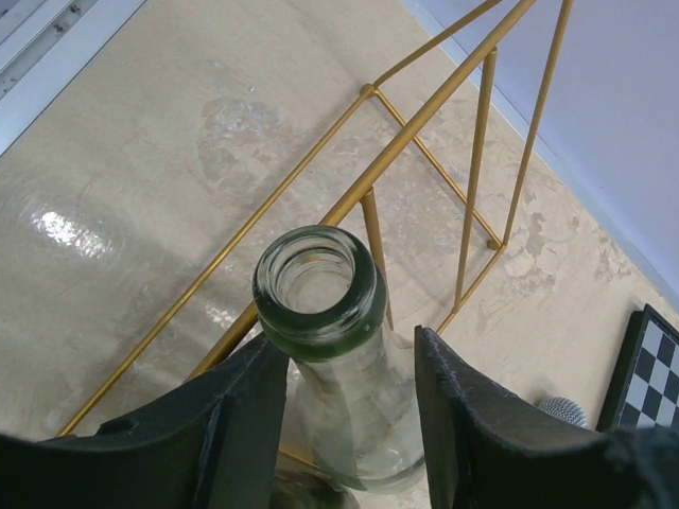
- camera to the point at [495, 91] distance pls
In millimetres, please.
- 472 millimetres
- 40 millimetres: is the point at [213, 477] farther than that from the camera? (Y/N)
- Y
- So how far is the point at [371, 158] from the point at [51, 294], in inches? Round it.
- 10 inches
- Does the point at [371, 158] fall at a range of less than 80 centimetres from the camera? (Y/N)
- Y
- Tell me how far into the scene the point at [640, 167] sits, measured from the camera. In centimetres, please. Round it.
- 47 centimetres
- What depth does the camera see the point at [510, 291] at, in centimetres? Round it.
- 46 centimetres
